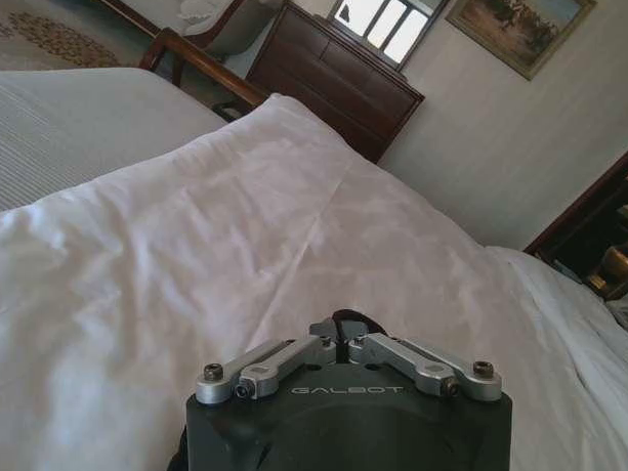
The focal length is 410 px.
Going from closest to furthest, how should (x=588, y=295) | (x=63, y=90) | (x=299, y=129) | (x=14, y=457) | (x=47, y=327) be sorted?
(x=14, y=457)
(x=47, y=327)
(x=63, y=90)
(x=299, y=129)
(x=588, y=295)

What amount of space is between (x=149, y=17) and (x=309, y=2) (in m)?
1.158

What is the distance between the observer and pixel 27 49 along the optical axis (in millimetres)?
1946

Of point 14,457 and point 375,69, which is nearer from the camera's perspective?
point 14,457

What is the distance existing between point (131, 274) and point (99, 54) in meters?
2.502

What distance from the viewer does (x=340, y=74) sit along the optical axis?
8.917ft

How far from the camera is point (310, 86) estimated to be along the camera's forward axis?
2.781 meters

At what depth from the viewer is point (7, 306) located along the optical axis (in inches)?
12.36

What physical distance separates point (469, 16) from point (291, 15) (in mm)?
1274

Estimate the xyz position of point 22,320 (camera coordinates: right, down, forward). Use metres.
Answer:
(-0.228, 0.067, 0.312)

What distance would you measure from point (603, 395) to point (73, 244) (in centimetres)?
108.4

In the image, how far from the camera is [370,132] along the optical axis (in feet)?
9.314

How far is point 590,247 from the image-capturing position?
3.022 metres

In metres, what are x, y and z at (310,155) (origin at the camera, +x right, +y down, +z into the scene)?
(-0.008, -0.215, 1.076)

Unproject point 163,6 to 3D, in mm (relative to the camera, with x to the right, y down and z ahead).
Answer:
(-978, -1488, 2598)

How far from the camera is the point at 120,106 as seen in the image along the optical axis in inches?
42.30

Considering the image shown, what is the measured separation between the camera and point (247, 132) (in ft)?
3.257

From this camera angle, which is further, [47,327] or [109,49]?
[109,49]

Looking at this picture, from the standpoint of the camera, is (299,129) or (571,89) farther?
(571,89)

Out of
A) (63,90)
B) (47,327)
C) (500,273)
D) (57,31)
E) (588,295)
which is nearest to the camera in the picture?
(47,327)

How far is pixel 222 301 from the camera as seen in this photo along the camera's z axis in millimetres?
472

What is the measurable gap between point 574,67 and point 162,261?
337.6cm

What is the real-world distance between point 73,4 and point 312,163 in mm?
2835
